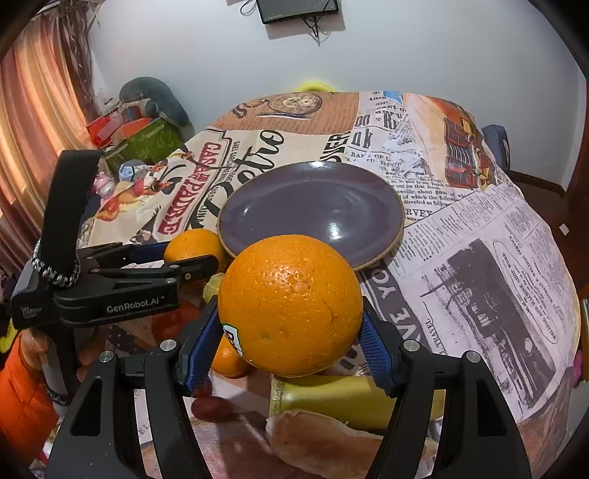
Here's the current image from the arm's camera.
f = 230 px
Depth difference? the spot at (296,196) vs. the stickered orange at (290,305). No need to be exact. ~19 cm
Give the depth of the spot at (365,425) relative to the camera. No need to be exact. ~9 cm
I'm wondering how far the spot at (348,222) is from the spot at (311,235). No need to be exact. ~4 cm
How far into the scene is the spot at (348,222), counting from the camera? No need to be exact. ~23 cm
how far is the stickered orange at (290,305) from the spot at (365,425) in real life
No need to be exact. ~8 cm
dist the spot at (298,411) to the spot at (243,139)? No need to be exact. ~46 cm
Report the depth value at the spot at (311,235). No need to be exact. ~22 cm
